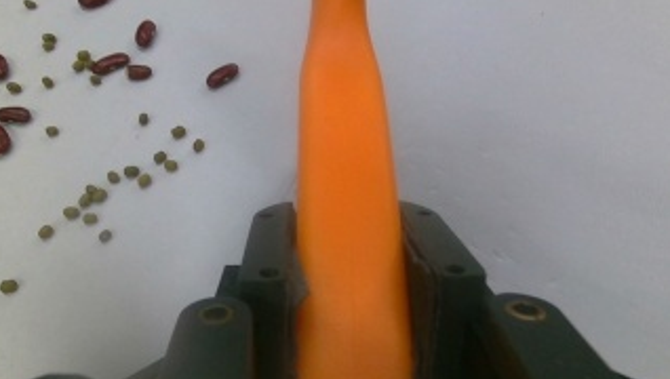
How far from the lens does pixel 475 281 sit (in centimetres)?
7.5

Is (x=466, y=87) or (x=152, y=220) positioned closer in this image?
(x=152, y=220)

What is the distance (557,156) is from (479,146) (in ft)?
0.103

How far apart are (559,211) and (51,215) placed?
193 mm

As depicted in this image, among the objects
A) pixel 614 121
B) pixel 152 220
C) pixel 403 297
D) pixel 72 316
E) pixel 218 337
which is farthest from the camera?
pixel 614 121

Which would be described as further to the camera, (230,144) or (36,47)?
(36,47)

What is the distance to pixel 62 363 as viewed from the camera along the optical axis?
0.457 ft

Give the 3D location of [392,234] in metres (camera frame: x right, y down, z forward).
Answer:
(0.011, 0.009, 0.088)

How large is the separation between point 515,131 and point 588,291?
0.231 feet

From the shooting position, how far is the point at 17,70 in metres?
0.202

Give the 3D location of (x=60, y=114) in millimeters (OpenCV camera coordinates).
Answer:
(-119, -32, 190)

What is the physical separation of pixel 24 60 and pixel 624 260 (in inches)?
10.48

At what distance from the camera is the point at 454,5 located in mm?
238

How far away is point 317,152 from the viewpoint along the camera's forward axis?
0.095 m

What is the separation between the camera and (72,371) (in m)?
0.138

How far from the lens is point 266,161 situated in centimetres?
18.4

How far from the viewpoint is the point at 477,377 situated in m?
0.072
